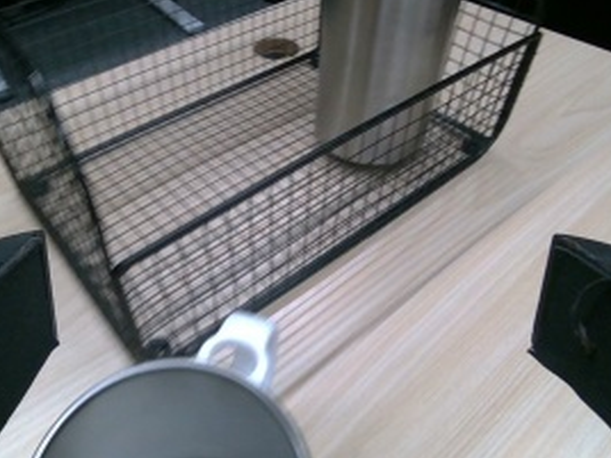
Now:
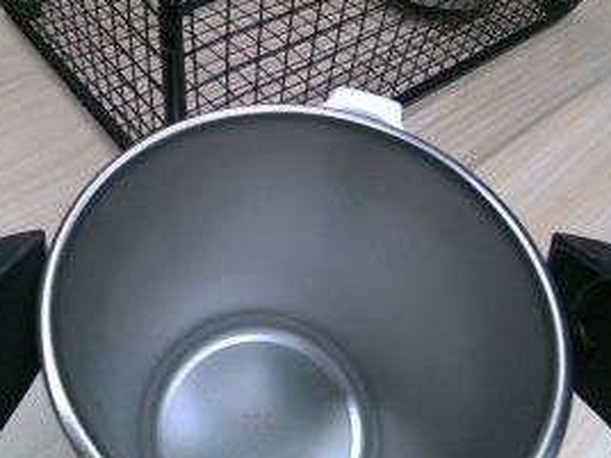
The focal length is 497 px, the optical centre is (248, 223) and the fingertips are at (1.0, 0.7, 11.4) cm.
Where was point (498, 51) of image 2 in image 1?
[418, 199]
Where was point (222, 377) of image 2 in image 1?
out of view
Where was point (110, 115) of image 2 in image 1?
[97, 285]
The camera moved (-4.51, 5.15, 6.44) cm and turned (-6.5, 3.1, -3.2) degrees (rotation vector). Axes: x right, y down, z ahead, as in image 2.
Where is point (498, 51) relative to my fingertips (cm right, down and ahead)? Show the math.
Match in image 1: (418, 199)
Lens distortion: small
With the camera's turn undone = (418, 199) rotated by (6.5, -3.1, 3.2) degrees = (393, 152)
Disparity in x = 393 - 498 = -105 px
Pixels from centre = 393 - 248 = 145 px
Depth = (focal length * move right - pixels from centre * move ahead) / disparity = (497 * (-4.51) - 145 * 6.44) / (-105) = (-2241.47 - 933.8) / (-105) = -3175.27 / (-105) = 30.2 cm
Right of the camera ≈ 15.3 cm
Down from the camera ≈ -10.6 cm
Offset = (right, down, depth) - fingertips = (15.3, -10.6, 30.2) - (1.0, 0.7, 11.4) = (14.3, -11.3, 18.8) cm
Between the fingers? no
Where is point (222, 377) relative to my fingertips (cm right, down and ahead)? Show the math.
Match in image 1: out of view, so can't triangulate
Depth ≈ 11.5 cm
Right of the camera = (x - centre x) * depth / focal length = (222 - 248) * 11.5 / 497 = -0.6 cm
Down from the camera = (y - centre y) * depth / focal length = (377 - 223) * 11.5 / 497 = 3.6 cm
Offset = (right, down, depth) - fingertips = (-0.6, 3.6, 11.5) - (1.0, 0.7, 11.4) = (-1.6, 2.9, 0.1) cm
Between the fingers? no
